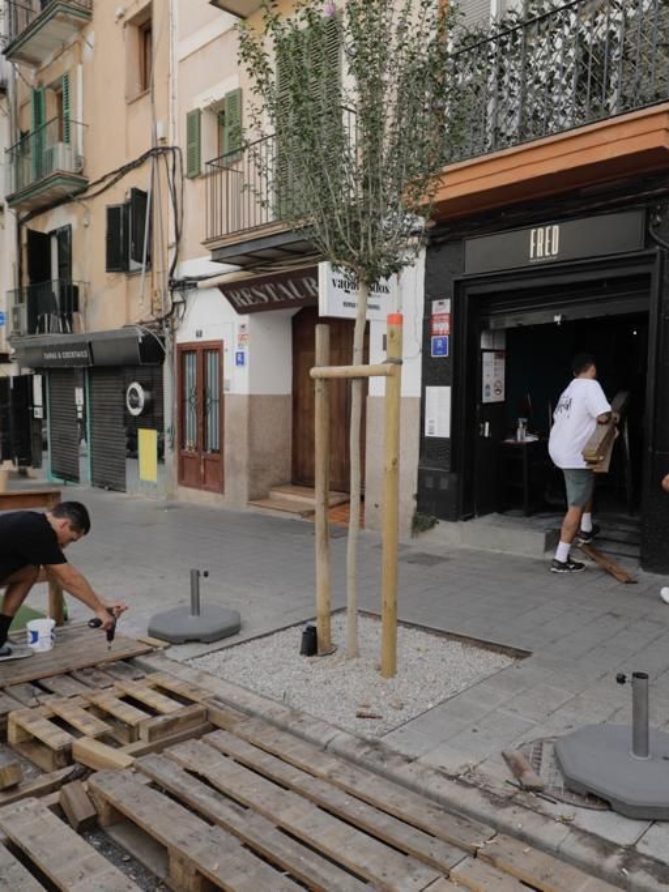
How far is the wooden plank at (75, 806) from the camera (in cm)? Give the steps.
Opposite edges: (66, 783), (86, 829)
Physical span ≈ 21.3 cm
Span in pixels = sqrt((86 - 66)^2 + (829 - 783)^2) = 50 px
Focal length ≈ 740 px
Distance = focal length * physical span / span in pixels = 740 * 21.3 / 50 = 315.2 cm
